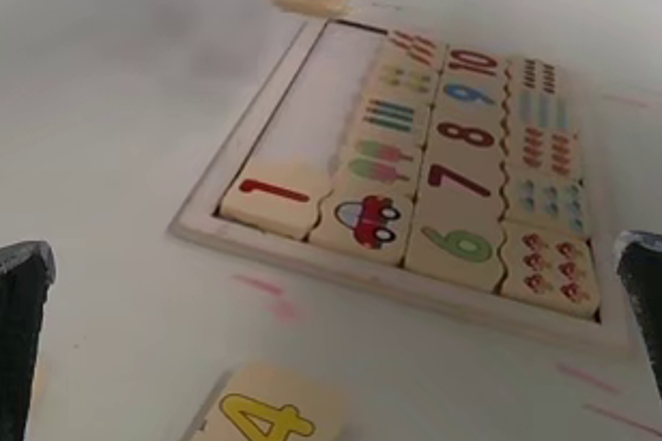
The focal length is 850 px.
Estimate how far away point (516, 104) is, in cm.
34.4
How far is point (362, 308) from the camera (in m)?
0.225
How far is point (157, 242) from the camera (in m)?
0.236
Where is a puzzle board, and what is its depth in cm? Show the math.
Pixel: (422, 168)
Endpoints: (245, 116), (609, 217)
Size in the image = √((609 − 245)² + (217 − 116)²) = 378 px
Physical size ≈ 12.9 cm
Distance = focal length × physical size / size in the image = 850 × 12.9 / 378 = 29.0 cm
